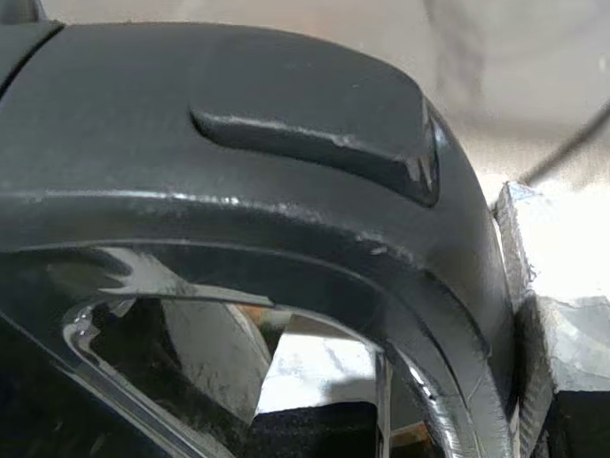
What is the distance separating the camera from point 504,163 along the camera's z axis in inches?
17.38

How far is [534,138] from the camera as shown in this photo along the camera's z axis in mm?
417

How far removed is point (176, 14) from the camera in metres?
0.403

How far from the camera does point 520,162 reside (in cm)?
43.8

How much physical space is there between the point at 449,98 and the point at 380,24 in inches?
2.93

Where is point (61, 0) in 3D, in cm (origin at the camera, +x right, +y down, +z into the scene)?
(-16.2, -15.4, 41.5)

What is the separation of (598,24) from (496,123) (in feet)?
0.328

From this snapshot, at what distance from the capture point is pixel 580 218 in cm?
44.1

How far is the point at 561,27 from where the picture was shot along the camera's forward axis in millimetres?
345

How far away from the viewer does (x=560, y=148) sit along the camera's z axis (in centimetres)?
41.9

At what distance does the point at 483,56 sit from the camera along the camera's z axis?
37.3cm

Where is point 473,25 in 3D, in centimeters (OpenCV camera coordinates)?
(10.8, -13.1, 35.8)

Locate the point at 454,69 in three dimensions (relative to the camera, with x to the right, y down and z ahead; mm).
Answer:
(103, -110, 387)

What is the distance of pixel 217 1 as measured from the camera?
15.27 inches
